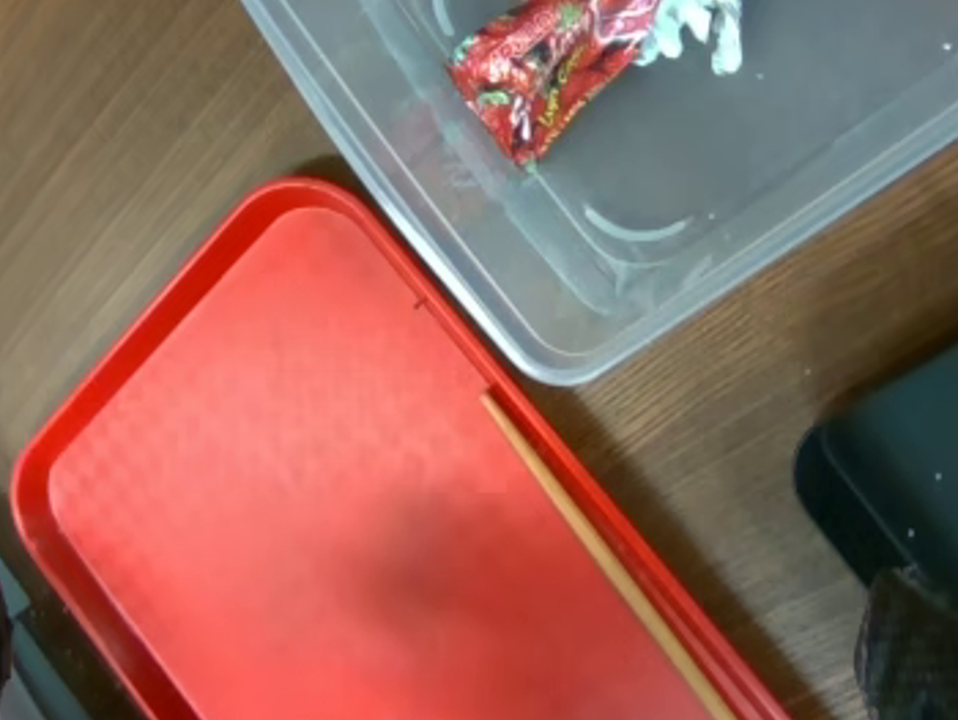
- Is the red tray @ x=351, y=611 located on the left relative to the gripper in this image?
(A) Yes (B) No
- A
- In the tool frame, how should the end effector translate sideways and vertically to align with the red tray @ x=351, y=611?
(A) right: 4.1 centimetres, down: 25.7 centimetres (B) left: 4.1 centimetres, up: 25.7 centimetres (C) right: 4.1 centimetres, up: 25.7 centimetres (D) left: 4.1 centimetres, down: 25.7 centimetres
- D
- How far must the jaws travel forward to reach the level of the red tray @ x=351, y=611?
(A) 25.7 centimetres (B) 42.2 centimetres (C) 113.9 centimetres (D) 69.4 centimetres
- A
